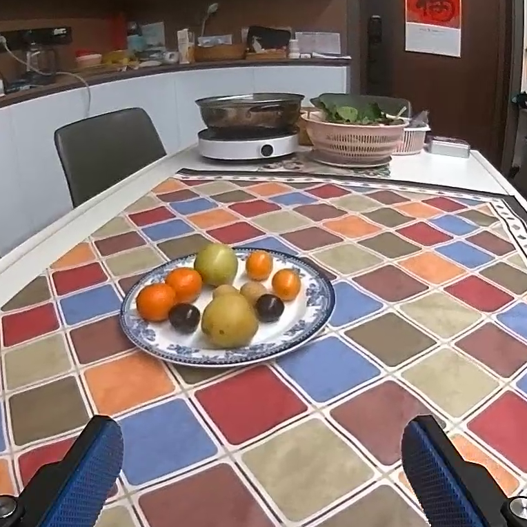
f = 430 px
- If you use the blue-and-white plate seen at (303,316) as a reference, is the orange seen at (154,298) on the left or the right in the photo?
A: left B: right
- A
- Does the large yellow-green fruit seen at (230,323) measure more than 6.6 cm in width?
A: No B: Yes
- A
- What 3D move in camera directions (left/right, up/down, forward/back) takes the blue-and-white plate seen at (303,316) to the position of the large yellow-green fruit seen at (230,323)?
A: right 6.6 cm, then down 0.4 cm, then back 5.0 cm B: left 6.6 cm, then down 0.4 cm, then back 5.0 cm
- B
